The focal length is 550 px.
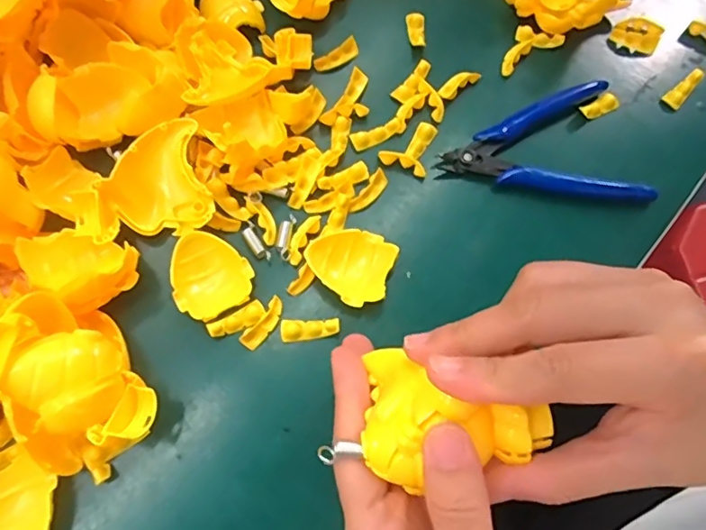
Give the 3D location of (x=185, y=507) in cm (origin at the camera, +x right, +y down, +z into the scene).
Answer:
(-7.6, 11.0, 24.7)

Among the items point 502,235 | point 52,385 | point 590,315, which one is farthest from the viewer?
point 502,235

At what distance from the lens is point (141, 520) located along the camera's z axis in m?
0.245

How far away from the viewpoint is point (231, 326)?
27.5 centimetres

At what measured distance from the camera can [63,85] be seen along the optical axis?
293mm

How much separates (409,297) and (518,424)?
11.0cm

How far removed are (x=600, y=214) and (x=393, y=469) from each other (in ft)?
0.682

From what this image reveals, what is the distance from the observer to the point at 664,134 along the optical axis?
0.351 metres

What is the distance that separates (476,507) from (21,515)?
0.199 meters

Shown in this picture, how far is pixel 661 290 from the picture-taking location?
0.179 m

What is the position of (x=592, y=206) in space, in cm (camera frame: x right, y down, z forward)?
(13.9, -3.4, 31.7)

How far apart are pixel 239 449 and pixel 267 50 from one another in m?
0.228

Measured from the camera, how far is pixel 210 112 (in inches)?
11.93

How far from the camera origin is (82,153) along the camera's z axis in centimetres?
29.8

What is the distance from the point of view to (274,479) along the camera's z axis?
0.256m

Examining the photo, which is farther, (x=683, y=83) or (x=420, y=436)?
(x=683, y=83)

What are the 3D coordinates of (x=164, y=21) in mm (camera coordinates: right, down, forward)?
(-110, -142, 317)

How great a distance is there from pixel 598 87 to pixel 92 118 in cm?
29.8

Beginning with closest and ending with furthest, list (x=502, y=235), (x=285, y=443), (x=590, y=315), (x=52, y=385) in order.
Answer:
(x=590, y=315), (x=52, y=385), (x=285, y=443), (x=502, y=235)

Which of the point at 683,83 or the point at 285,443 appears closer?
the point at 285,443

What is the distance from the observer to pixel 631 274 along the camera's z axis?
0.191 meters

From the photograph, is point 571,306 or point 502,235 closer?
point 571,306
